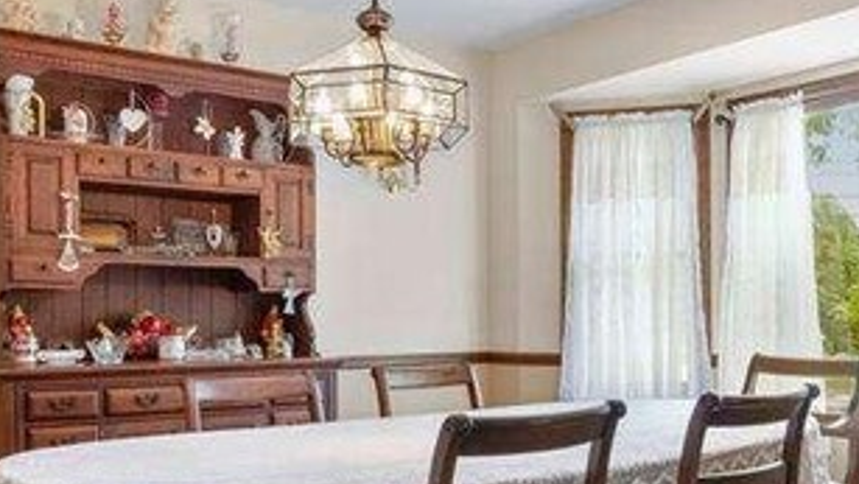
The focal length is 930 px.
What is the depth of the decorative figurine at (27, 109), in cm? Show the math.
Edge pixels: (18, 73), (31, 136)
Actual size ≈ 22.9 cm
Size in the image = √((31 - 18)² + (136 - 73)²) = 64 px
Distance = focal length × actual size / size in the image = 930 × 22.9 / 64 = 332.8 cm
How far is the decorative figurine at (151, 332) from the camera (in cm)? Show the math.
Edge pixels: (117, 333), (181, 333)
Actual size ≈ 25.1 cm
Size in the image = 181 - 117 = 64 px
Distance = focal length × actual size / size in the image = 930 × 25.1 / 64 = 364.7 cm
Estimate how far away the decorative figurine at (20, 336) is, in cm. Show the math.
Edge pixels: (19, 303), (19, 361)
Actual size ≈ 20.9 cm
Size in the image = 361 - 303 = 58 px
Distance = focal length × actual size / size in the image = 930 × 20.9 / 58 = 335.1 cm
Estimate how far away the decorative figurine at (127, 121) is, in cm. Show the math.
Edge pixels: (128, 90), (128, 145)
Actual size ≈ 21.4 cm
Size in the image = 145 - 90 = 55 px
Distance = focal length × actual size / size in the image = 930 × 21.4 / 55 = 361.9 cm
